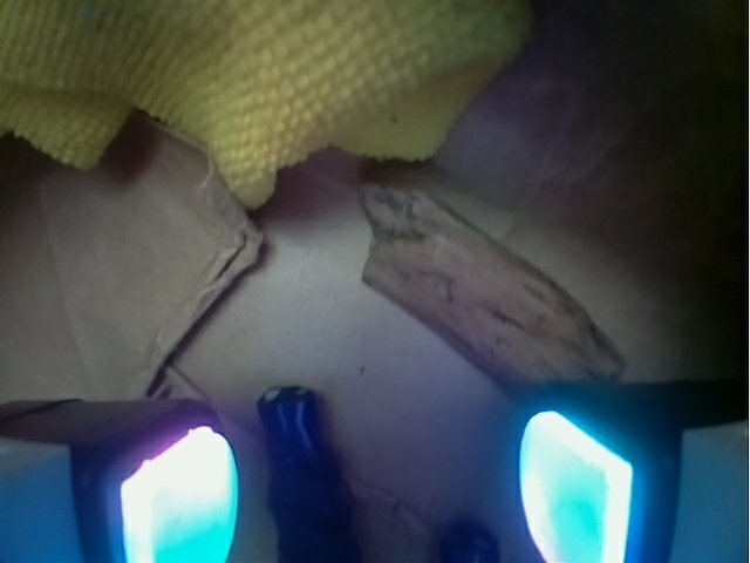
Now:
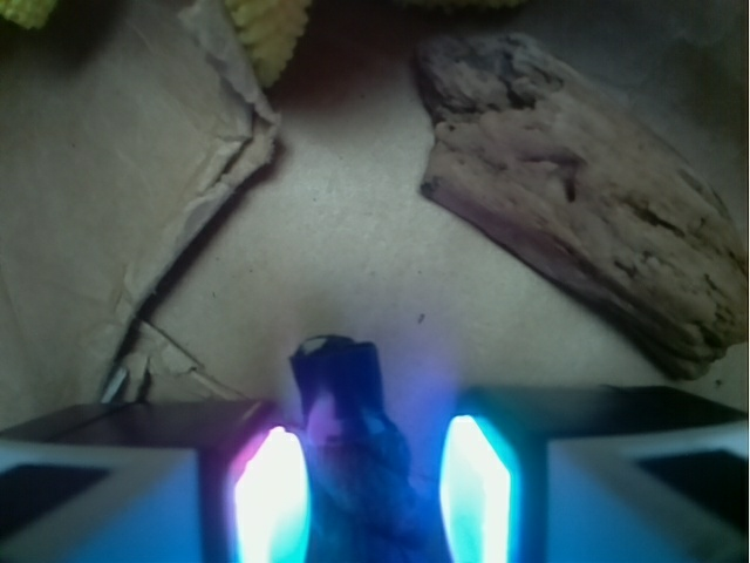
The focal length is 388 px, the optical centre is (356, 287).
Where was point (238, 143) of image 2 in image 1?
[234, 249]
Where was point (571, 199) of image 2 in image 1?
[450, 301]
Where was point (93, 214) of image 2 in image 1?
[137, 291]
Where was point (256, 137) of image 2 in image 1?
[247, 244]
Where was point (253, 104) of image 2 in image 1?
[243, 230]
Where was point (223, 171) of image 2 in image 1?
[224, 269]
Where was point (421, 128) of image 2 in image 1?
[365, 236]
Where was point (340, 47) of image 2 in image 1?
[308, 180]
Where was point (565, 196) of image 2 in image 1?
[447, 298]
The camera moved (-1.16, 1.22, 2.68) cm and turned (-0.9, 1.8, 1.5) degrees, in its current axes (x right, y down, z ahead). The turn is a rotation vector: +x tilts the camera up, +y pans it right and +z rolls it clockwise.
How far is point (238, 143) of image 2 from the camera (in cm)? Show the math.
In image 1: (234, 249)
Lens distortion: small
Without the rotation = (234, 249) rotated by (0.9, -1.8, -1.5) degrees = (219, 246)
Disparity in y = 246 - 143 = 103 px
Pixels from centre = 246 - 287 = -41 px
Depth = (focal length * move down - pixels from centre * move ahead) / disparity = (388 * 1.22 - (-41) * 2.68) / 103 = (473.36 - (-109.88)) / 103 = 583.24 / 103 = 5.7 cm
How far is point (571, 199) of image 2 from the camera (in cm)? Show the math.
In image 1: (450, 301)
Lens distortion: small
Without the rotation = (450, 301) rotated by (0.9, -1.8, -1.5) degrees = (437, 293)
Disparity in x = 437 - 571 = -134 px
Pixels from centre = 437 - 356 = 81 px
Depth = (focal length * move right - pixels from centre * move ahead) / disparity = (388 * (-1.16) - 81 * 2.68) / (-134) = (-450.08 - 217.08) / (-134) = -667.16 / (-134) = 5.0 cm
